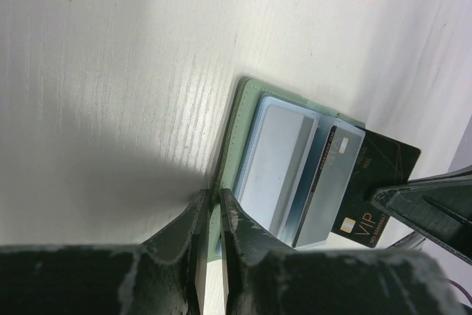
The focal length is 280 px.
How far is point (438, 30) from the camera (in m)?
0.292
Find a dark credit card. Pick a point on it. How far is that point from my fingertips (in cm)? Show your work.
Where the fingertips would meet: pixel (213, 194), depth ≈ 14.9 cm
Dark credit card: pixel (387, 157), depth ≈ 20.9 cm
Forward = object depth − fingertip depth = 20.9 − 14.9 = 6.0 cm
Right of the fingertips ≈ 12.9 cm
Down from the fingertips ≈ -1.9 cm
Straight-line distance = √(forward² + right² + down²) = √(6.0² + 12.9² + (-1.9)²) = 14.4 cm
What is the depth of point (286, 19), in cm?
14.5
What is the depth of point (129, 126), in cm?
10.9
